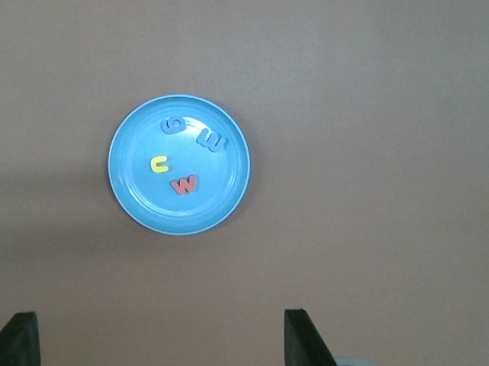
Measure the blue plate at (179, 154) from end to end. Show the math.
Physical size: about 19.7 cm
Endpoints: (108, 164), (249, 164)
Apparent size = 249 - 108 = 141 px
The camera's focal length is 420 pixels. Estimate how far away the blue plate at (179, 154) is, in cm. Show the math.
Distance = focal length * physical size / apparent size = 420 * 19.7 / 141 = 58.7 cm
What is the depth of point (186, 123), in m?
0.591
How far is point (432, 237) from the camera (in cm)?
61.3
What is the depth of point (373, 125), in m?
0.597
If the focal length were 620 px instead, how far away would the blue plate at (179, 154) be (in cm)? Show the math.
Distance = focal length * physical size / apparent size = 620 * 19.7 / 141 = 86.6 cm
